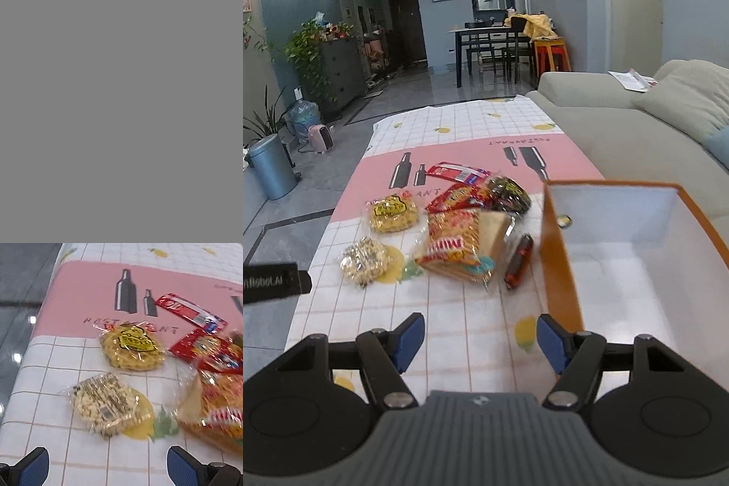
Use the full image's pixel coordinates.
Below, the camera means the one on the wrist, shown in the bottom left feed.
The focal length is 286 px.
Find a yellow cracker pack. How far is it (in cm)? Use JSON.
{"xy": [132, 352], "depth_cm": 39.4}
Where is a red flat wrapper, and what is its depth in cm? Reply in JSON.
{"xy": [190, 313], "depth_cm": 50.5}
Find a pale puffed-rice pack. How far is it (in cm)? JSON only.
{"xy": [106, 405], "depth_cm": 33.9}
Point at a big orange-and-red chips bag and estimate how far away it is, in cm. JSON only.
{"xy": [226, 411], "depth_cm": 29.6}
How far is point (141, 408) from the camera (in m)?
0.365
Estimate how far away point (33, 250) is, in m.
1.546
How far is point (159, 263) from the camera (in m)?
0.649
